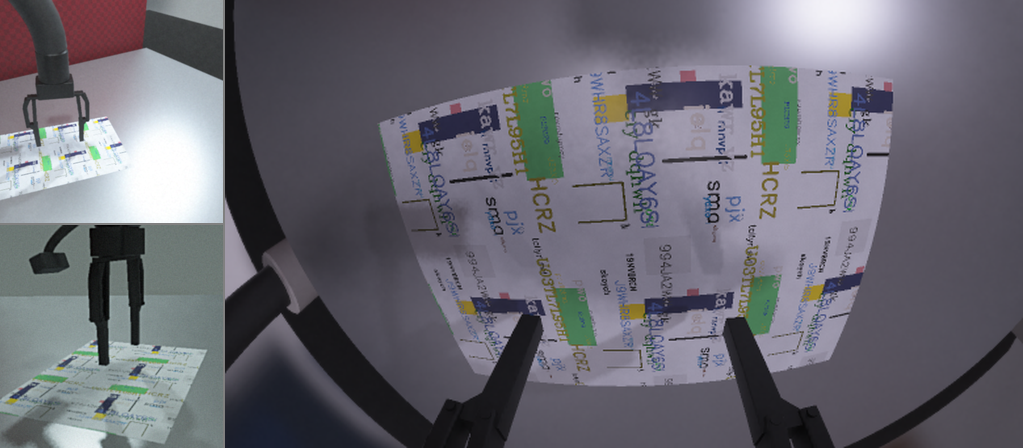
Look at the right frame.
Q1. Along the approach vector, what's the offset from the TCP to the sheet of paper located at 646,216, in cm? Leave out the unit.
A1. 3.2

